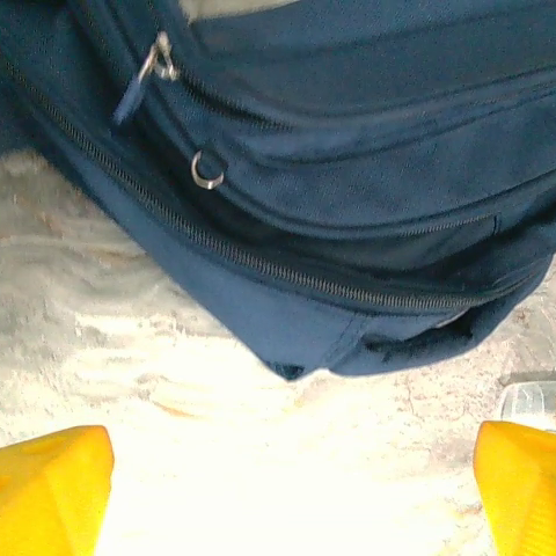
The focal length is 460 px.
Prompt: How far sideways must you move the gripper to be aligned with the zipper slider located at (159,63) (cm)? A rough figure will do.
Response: 5 left

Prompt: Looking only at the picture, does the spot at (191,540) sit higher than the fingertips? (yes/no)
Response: No

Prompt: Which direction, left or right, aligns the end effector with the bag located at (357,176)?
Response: right

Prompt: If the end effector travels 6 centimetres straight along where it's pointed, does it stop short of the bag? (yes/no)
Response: Yes

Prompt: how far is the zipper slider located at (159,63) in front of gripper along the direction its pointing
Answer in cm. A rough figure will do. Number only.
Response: 10

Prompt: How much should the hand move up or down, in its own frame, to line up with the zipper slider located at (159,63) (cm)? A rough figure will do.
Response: 7 up

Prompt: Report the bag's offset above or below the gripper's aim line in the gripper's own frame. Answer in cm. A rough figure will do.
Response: 3 up

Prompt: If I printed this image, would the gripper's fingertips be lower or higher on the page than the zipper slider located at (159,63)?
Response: Lower

